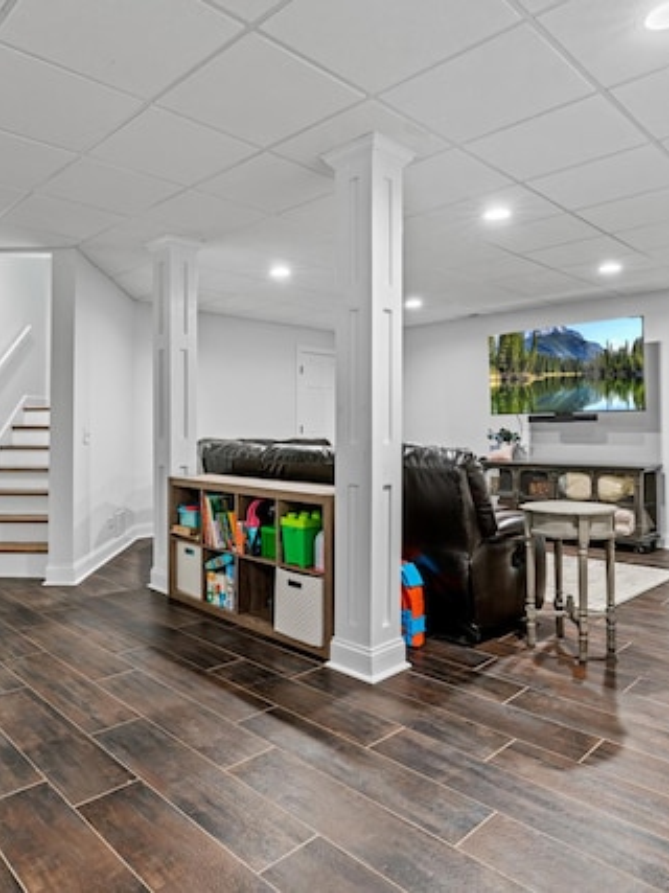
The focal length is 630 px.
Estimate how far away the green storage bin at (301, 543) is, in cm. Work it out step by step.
Opposite edges: (301, 510), (301, 568)
True span ≈ 29.6 cm
Span in pixels = 568 - 510 = 58 px
Distance = focal length * true span / span in pixels = 630 * 29.6 / 58 = 321.5 cm
